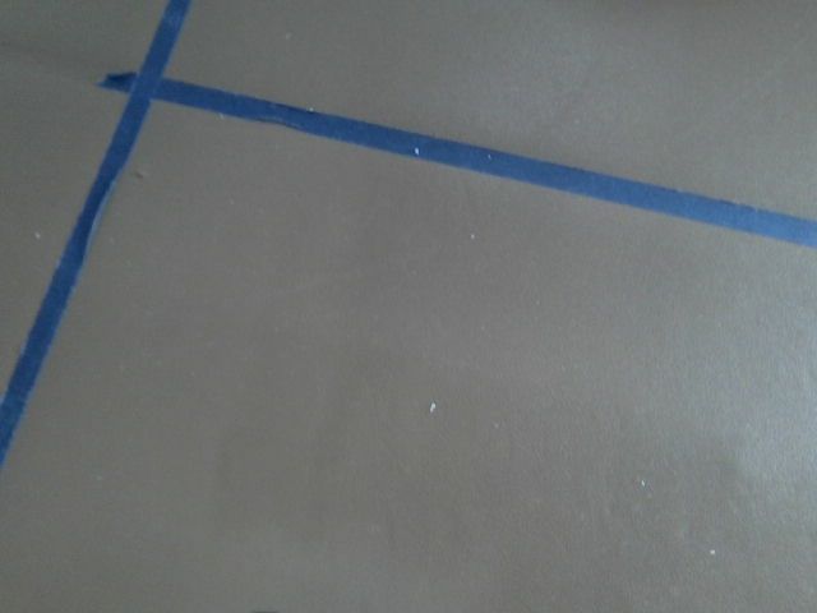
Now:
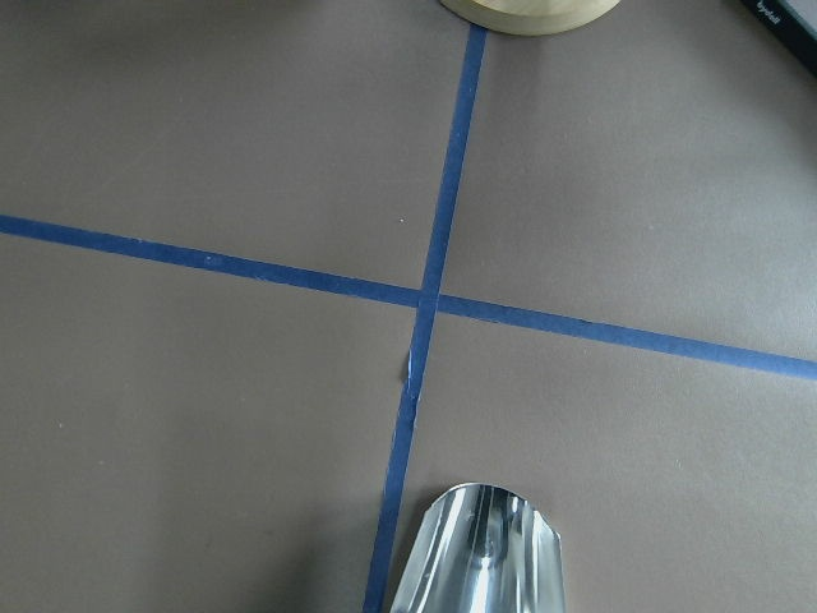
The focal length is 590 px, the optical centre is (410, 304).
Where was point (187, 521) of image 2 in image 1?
out of view
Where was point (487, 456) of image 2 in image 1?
out of view
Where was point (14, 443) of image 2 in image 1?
[565, 509]
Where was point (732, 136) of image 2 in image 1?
out of view
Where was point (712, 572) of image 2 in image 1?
out of view
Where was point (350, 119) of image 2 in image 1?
out of view
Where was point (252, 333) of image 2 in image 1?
out of view
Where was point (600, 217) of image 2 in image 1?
out of view
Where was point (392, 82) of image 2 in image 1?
out of view
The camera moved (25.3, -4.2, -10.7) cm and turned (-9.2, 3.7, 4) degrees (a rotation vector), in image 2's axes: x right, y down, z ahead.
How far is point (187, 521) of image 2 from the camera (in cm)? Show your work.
Match in image 1: out of view, so can't triangulate
Estimated depth ≈ 31.5 cm
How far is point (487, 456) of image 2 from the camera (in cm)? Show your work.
Match in image 1: out of view, so can't triangulate
Estimated depth ≈ 32.0 cm
